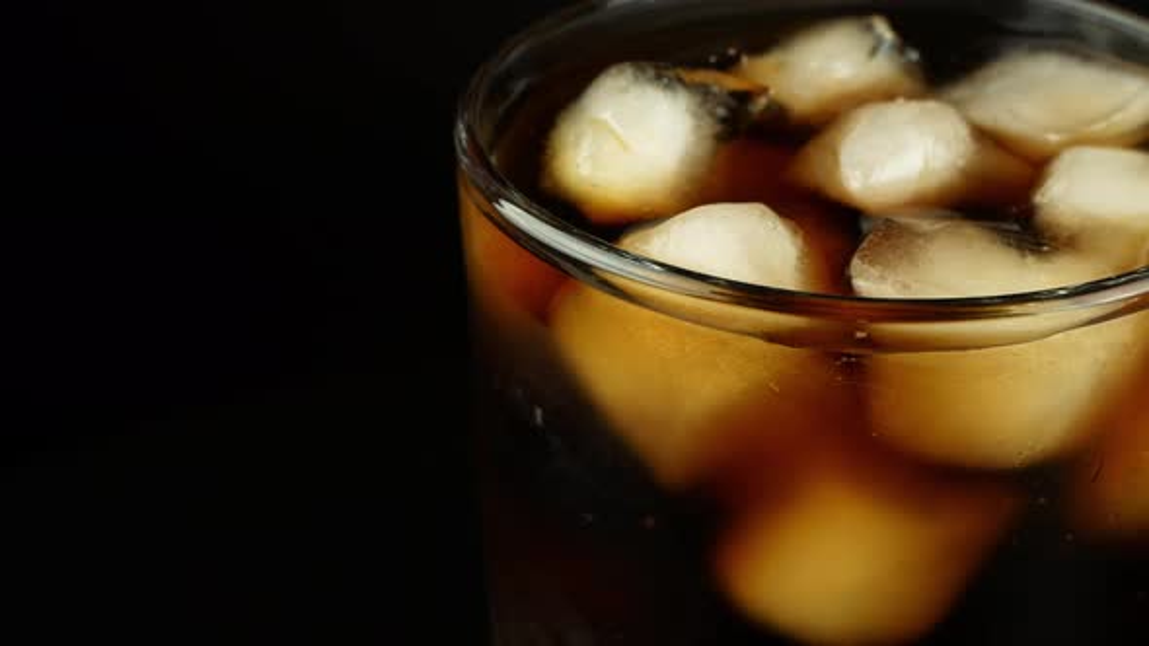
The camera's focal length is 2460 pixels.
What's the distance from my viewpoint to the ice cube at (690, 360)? approx. 25.0 centimetres
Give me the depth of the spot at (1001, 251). approx. 25.8 centimetres
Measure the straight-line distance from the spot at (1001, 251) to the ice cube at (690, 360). approx. 3.6 centimetres
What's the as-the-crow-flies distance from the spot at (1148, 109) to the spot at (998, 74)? approx. 2.3 centimetres
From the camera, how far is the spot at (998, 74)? approx. 31.6 centimetres
